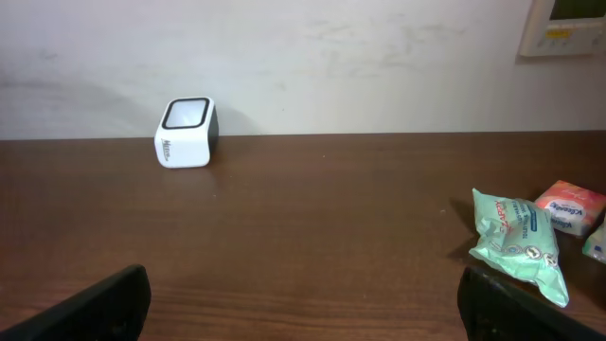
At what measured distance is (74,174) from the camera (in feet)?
1.754

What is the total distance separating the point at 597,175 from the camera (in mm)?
453

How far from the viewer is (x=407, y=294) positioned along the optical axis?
11.45 inches

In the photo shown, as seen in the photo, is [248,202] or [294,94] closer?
[248,202]

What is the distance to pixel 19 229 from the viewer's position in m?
0.405

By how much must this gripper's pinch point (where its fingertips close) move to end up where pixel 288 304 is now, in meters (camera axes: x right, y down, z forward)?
(-0.011, 0.092, 0.192)

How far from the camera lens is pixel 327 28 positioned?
543mm

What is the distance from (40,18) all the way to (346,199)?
2.120 ft

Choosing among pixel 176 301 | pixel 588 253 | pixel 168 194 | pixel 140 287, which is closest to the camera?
pixel 140 287

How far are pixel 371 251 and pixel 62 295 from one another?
32.3 centimetres

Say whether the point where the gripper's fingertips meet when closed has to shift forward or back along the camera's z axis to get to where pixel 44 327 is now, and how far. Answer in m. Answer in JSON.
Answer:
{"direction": "back", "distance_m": 0.035}

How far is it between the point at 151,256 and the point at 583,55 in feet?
2.482

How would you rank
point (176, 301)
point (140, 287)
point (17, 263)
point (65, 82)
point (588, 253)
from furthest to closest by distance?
point (65, 82)
point (17, 263)
point (588, 253)
point (176, 301)
point (140, 287)

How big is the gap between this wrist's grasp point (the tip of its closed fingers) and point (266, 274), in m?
0.240

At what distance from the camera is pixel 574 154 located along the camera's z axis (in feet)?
1.678

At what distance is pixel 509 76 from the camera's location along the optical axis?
0.561 m

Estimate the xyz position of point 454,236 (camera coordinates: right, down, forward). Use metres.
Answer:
(0.178, 0.078, 0.355)

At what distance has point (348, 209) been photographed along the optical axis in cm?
41.0

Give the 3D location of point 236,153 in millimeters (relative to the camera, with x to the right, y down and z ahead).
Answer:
(-120, -29, 575)

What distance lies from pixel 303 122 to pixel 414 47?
246 mm

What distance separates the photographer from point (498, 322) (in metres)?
0.076

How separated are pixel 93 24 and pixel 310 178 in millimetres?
495

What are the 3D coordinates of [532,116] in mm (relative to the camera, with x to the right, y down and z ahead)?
(452, -104, 592)

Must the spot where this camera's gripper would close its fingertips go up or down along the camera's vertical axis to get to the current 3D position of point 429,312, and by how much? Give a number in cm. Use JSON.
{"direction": "down", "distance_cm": 9.3}

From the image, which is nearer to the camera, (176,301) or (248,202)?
(176,301)

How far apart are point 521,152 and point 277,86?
45.1cm
